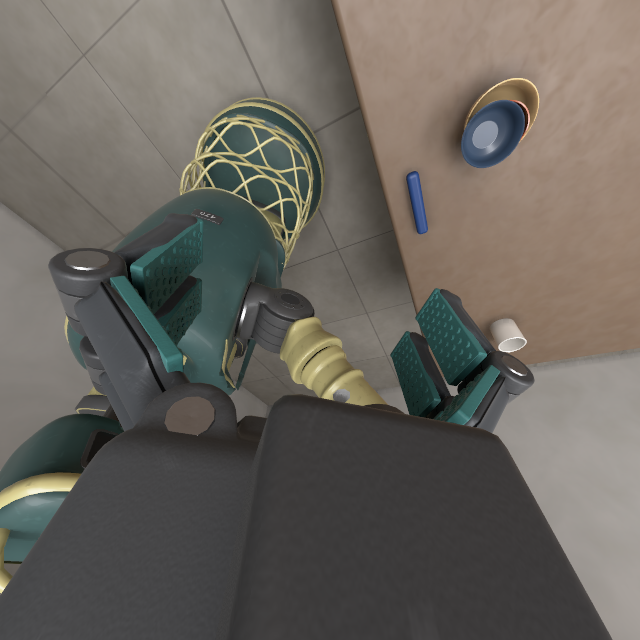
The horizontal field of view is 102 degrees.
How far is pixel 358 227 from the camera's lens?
1.48 meters

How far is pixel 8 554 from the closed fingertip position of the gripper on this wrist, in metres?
0.42

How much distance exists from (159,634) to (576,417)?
2908 mm

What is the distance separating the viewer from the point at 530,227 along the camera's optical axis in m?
0.67

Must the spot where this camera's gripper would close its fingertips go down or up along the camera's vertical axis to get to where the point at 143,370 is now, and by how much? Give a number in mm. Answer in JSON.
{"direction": "down", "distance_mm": 22}

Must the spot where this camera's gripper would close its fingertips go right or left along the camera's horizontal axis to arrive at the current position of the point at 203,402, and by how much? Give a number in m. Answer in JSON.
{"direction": "left", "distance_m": 0.019}

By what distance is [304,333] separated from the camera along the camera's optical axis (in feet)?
1.76

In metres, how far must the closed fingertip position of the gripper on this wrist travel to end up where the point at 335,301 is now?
1.79

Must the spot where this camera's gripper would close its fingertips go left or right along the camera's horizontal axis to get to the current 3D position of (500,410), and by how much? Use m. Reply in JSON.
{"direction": "right", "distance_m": 0.061}

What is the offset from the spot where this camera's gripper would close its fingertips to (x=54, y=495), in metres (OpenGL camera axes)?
(-0.262, -0.186, -0.124)

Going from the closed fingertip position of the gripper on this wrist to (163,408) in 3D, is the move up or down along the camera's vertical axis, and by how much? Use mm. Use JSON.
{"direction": "down", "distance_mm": 27}

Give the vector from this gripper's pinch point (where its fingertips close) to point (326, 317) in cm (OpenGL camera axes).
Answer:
(5.5, 0.9, -192.1)

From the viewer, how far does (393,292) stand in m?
1.82

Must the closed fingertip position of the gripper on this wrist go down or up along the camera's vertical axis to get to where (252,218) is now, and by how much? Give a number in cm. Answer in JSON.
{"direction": "up", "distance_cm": 25.0}

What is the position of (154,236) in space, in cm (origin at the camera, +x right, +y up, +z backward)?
(-5.6, 2.8, -8.8)

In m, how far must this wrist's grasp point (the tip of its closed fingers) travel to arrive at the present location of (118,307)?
0.09

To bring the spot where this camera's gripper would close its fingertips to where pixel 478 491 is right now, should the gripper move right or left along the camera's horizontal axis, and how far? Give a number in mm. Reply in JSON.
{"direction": "right", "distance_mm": 20}

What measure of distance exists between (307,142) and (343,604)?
127.8 centimetres

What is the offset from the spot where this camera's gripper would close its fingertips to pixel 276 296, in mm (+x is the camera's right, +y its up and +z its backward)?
(-94, 42, -446)

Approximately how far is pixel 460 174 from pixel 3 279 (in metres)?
2.26
